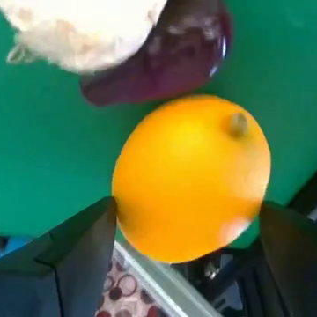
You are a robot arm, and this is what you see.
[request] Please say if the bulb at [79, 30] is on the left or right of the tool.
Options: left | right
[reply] left
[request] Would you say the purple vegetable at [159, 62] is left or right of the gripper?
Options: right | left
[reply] left
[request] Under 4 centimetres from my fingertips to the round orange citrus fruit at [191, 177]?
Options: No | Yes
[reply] Yes
